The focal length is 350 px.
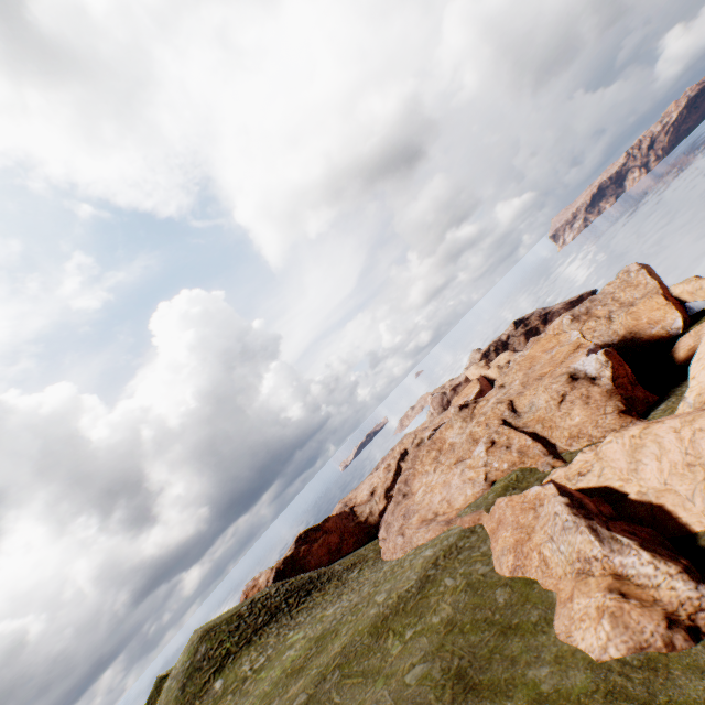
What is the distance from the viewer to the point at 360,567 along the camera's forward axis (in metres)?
40.6

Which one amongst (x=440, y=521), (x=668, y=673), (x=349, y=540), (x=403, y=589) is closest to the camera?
(x=668, y=673)

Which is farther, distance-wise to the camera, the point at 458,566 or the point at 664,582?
the point at 458,566

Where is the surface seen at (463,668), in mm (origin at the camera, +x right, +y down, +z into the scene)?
(4485, 12786, 14281)

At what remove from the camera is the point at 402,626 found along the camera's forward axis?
68.1 feet

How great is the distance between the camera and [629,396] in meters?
31.4

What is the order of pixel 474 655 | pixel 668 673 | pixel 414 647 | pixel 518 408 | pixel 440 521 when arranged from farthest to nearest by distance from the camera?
pixel 518 408
pixel 440 521
pixel 414 647
pixel 474 655
pixel 668 673

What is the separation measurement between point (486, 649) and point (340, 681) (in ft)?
30.3

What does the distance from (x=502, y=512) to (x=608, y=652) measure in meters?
13.7

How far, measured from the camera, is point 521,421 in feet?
133

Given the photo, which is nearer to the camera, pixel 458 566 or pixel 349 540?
pixel 458 566

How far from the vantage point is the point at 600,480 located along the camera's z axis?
2152cm

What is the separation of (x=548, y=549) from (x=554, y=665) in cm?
614

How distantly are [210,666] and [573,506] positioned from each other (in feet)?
123

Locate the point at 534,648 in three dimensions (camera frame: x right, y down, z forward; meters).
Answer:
(6.95, 11.28, 13.45)

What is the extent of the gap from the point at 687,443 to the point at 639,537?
5.60 meters

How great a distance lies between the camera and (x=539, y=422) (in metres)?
37.9

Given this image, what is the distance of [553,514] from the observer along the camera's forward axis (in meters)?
17.6

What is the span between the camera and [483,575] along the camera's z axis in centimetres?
2066

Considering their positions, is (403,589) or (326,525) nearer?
(403,589)

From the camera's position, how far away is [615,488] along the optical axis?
66.4 ft

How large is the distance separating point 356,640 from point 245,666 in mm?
17335

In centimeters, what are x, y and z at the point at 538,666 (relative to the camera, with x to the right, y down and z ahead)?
(659, 1116, 1251)
